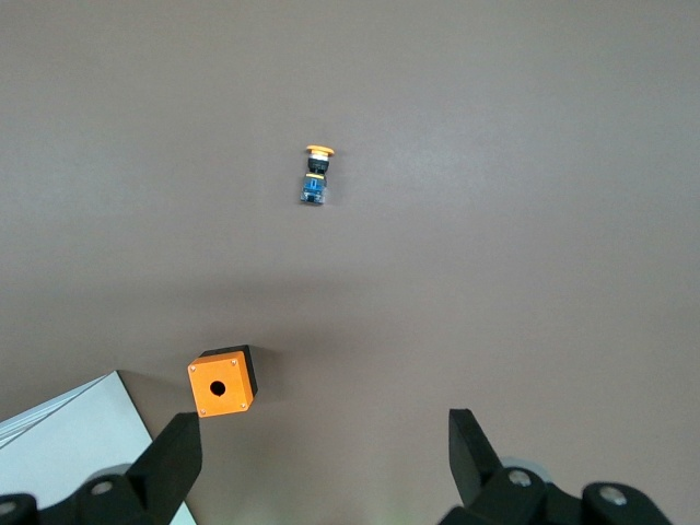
[request] What's the depth to point <152, 147>?
A) 36 in
B) 24 in
C) 16 in
D) 55 in
[reply] B
[request] Determine whether point <564, 230> is located at a distance greater than 20 in from the camera.
A) Yes
B) No
[reply] A
[request] Let me know whether point <578, 74> is farther from the camera than 50 in.
A) No
B) Yes
[reply] A
[request] Please give distance of point <564, 230> from point <578, 74>.
A) 18 in
B) 9 in
[reply] B
[request] does point <254, 333> exceed 63 in in distance from the camera
A) No
B) Yes
[reply] A
